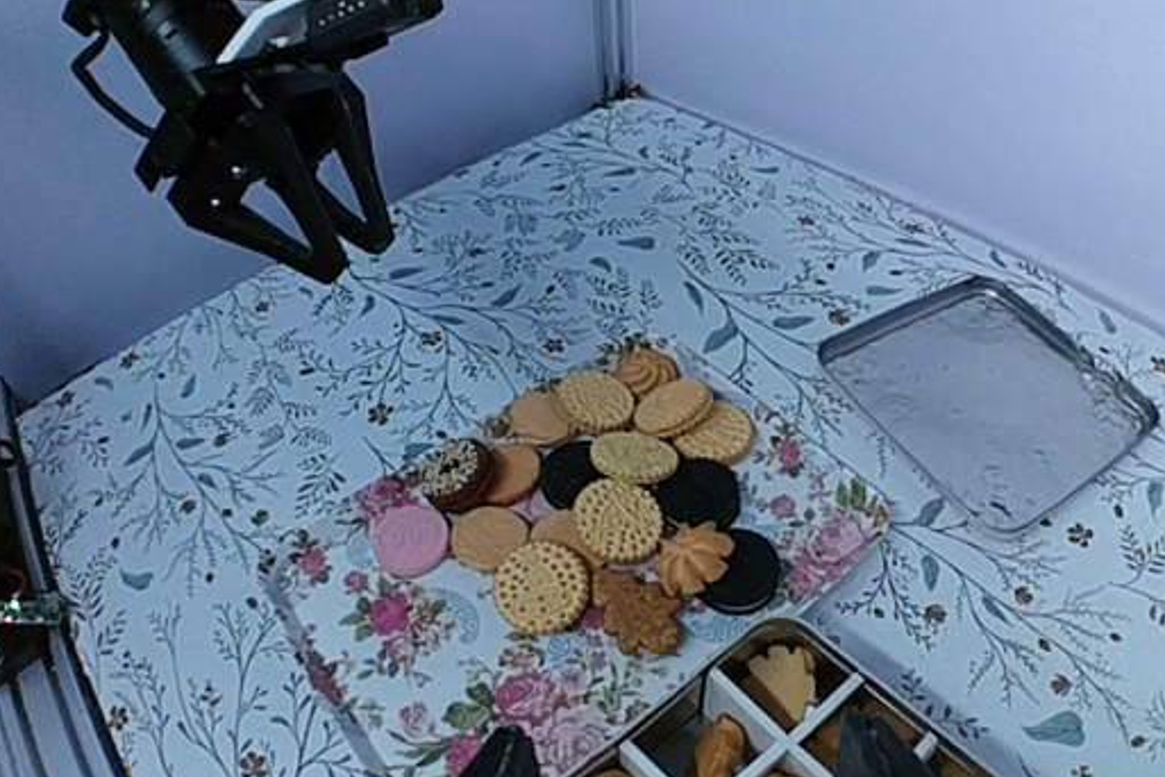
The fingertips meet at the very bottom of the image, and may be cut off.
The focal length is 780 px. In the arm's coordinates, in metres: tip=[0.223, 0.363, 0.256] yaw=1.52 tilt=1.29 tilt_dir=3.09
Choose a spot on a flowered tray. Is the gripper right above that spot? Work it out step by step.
Flowered tray: pixel (416, 664)
Spot straight below the gripper: below the image
Gap right in the image ≈ -0.134 m
Gap up in the image ≈ 0.127 m
Image right, in the arm's axes = (cos(yaw), sin(yaw)) = (cos(1.52), sin(1.52)) = (0.051, 0.999)
Image up, in the arm's axes = (-sin(yaw), cos(yaw)) = (-0.999, 0.051)
Move = gap right × image right + gap up × image up = -0.134 × (0.051, 0.999) + 0.127 × (-0.999, 0.051) = (-0.134, -0.127) m
Goal = tip + move = (0.223, 0.363) + (-0.134, -0.127) = (0.089, 0.236) m
Length of the move = √((-0.134)² + (-0.127)²) = 0.185 m
Lined up (within 0.02 m)? 0.185 ≥ 0.02, so no
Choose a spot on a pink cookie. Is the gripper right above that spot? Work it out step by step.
Pink cookie: pixel (412, 535)
Spot straight below the gripper: below the image
Gap right in the image ≈ -0.147 m
Gap up in the image ≈ 0.201 m
Image right, in the arm's axes = (cos(yaw), sin(yaw)) = (cos(1.52), sin(1.52)) = (0.051, 0.999)
Image up, in the arm's axes = (-sin(yaw), cos(yaw)) = (-0.999, 0.051)
Move = gap right × image right + gap up × image up = -0.147 × (0.051, 0.999) + 0.201 × (-0.999, 0.051) = (-0.208, -0.137) m
Goal = tip + move = (0.223, 0.363) + (-0.208, -0.137) = (0.015, 0.226) m
Length of the move = √((-0.208)² + (-0.137)²) = 0.249 m
Lined up (within 0.02 m)? 0.249 ≥ 0.02, so no
